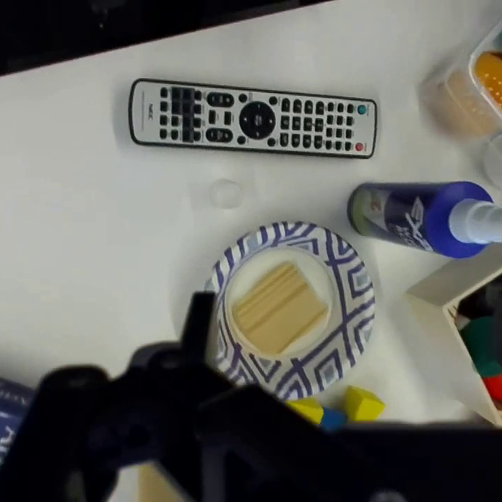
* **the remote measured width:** 4.9 centimetres
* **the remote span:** 20.9 centimetres
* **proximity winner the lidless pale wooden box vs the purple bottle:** The purple bottle
